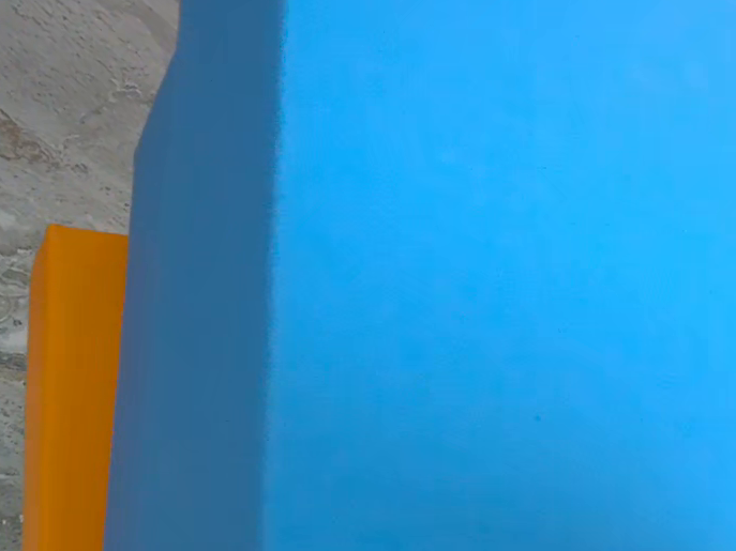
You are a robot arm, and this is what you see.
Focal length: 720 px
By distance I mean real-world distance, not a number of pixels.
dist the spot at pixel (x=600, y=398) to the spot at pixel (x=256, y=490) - 0.044 m
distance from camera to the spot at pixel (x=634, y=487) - 0.086 m
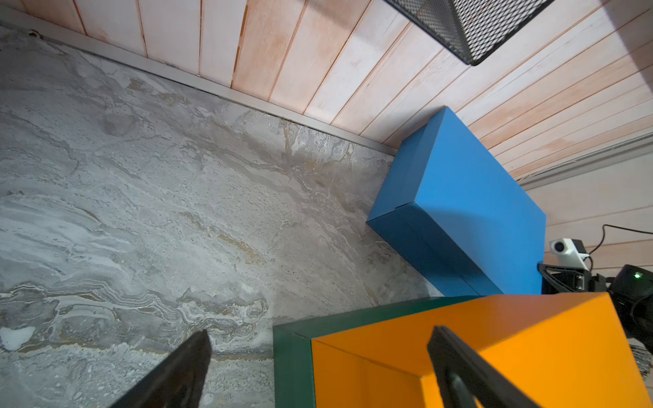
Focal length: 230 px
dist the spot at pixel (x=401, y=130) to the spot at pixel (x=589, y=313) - 0.398 m
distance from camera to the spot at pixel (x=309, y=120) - 0.435 m
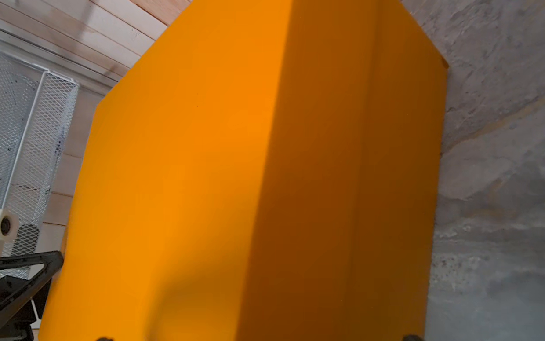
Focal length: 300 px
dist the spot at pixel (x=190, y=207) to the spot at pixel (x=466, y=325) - 0.130 m
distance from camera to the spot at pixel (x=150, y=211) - 0.130 m
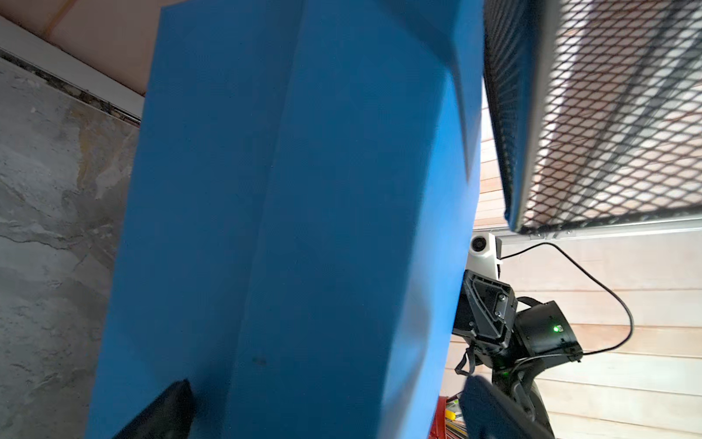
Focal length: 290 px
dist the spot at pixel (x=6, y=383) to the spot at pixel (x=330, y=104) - 0.237 m
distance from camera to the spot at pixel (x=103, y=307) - 0.197 m
